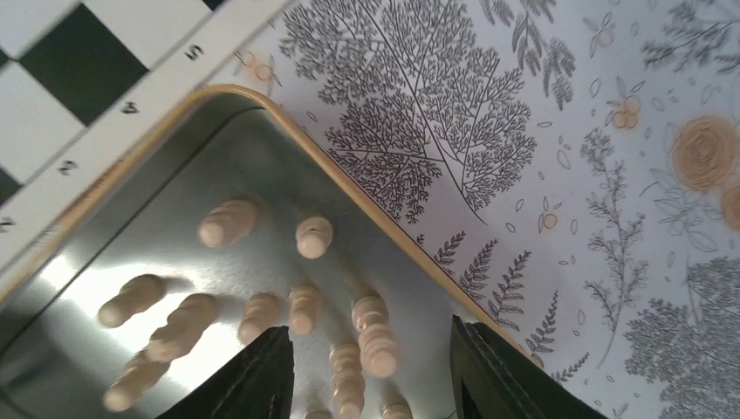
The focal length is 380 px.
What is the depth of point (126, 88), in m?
0.159
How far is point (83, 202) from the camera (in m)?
0.163
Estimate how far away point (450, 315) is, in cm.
18.9
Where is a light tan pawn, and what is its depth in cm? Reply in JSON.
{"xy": [145, 371], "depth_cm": 16.2}
